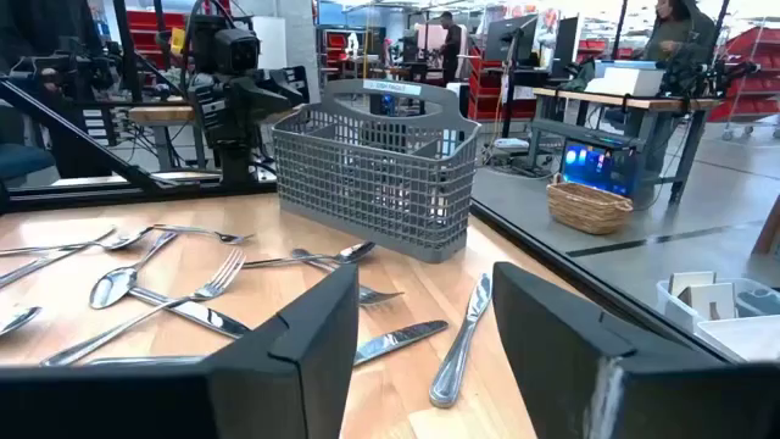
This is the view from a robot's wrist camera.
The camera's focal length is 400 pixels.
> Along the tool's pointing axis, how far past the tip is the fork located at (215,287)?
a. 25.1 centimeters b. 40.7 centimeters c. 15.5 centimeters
a
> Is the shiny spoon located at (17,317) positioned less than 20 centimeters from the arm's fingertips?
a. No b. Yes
a
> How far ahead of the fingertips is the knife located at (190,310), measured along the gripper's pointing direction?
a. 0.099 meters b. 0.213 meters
b
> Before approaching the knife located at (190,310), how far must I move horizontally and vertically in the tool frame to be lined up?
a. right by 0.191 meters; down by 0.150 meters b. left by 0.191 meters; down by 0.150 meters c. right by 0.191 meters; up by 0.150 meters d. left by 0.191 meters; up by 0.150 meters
b
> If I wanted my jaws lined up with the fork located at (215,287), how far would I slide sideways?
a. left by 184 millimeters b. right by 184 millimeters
a
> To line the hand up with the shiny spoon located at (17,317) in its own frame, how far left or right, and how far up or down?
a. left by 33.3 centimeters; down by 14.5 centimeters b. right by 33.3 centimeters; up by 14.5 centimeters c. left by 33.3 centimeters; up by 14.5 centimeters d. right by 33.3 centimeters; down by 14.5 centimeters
a
